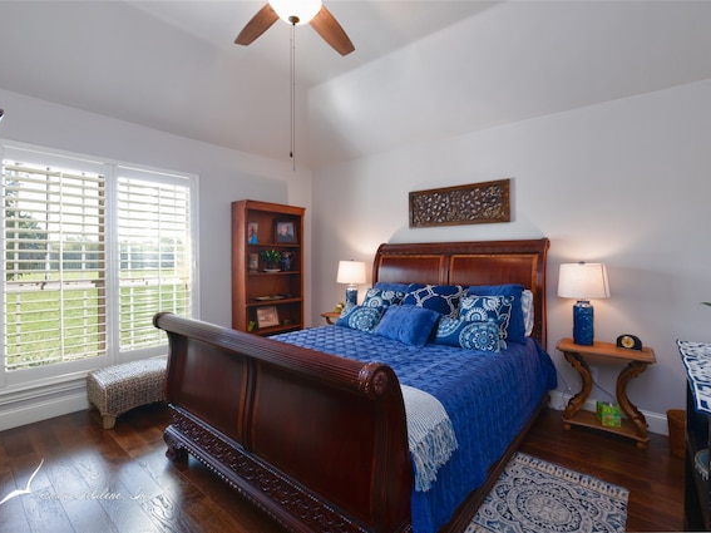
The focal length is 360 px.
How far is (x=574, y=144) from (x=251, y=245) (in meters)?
3.51

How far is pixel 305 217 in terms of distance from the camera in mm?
5122

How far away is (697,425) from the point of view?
161 cm

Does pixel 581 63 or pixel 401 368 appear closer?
pixel 401 368

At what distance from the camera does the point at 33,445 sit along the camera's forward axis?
2.55 meters

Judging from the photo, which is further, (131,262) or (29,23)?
(131,262)

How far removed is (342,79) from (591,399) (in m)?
3.79

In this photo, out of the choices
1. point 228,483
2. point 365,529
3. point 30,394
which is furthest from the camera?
point 30,394

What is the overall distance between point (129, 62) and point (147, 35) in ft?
0.95

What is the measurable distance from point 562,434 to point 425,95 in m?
3.20

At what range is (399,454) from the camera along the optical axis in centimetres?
135

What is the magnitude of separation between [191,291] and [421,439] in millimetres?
3261

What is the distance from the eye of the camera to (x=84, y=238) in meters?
3.14

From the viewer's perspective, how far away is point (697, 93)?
2.67m

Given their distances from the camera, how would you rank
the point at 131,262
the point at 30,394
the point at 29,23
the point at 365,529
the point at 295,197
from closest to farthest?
the point at 365,529
the point at 29,23
the point at 30,394
the point at 131,262
the point at 295,197

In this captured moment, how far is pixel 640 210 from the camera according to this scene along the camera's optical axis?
113 inches

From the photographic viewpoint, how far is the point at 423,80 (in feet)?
11.1

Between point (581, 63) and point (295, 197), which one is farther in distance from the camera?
point (295, 197)

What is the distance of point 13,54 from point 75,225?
129cm

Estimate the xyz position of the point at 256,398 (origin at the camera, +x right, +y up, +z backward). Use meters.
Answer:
(-0.53, -0.70, -1.89)

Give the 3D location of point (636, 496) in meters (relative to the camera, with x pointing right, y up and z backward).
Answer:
(1.61, -1.32, -2.07)

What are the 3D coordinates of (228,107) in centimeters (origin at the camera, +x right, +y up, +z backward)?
(-133, 167, -371)

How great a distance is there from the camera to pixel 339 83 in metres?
3.74
